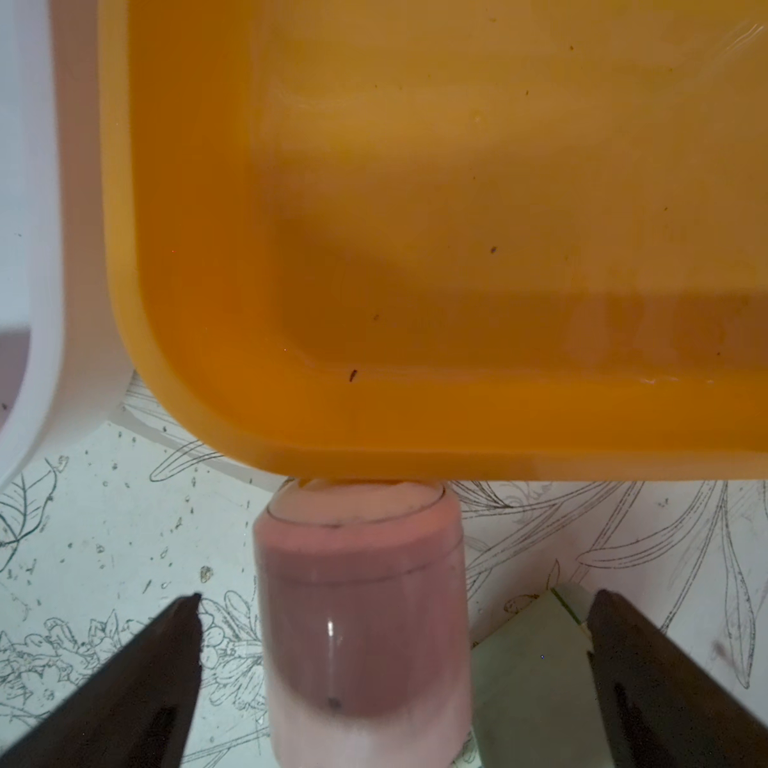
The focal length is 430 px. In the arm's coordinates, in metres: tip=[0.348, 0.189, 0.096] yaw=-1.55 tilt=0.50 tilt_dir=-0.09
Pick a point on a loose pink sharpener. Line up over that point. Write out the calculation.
Loose pink sharpener: pixel (364, 631)
Going straight down, the gripper lands at: (399, 619)
Error right in the image: about -0.008 m
Error up in the image: about -0.002 m
Image right, in the arm's axes = (cos(yaw), sin(yaw)) = (cos(-1.55), sin(-1.55)) = (0.021, -1.000)
Image up, in the arm's axes = (-sin(yaw), cos(yaw)) = (1.000, 0.021)
Move = error right * image right + error up * image up = -0.008 * (0.021, -1.000) + (-0.002) * (1.000, 0.021) = (-0.002, 0.008) m
New position = tip + move = (0.348, 0.189) + (-0.002, 0.008) = (0.346, 0.197) m
Length of the move = sqrt((-0.002)^2 + 0.008^2) = 0.008 m
Lined up before moving (within 0.02 m)? 0.008 < 0.02, so yes
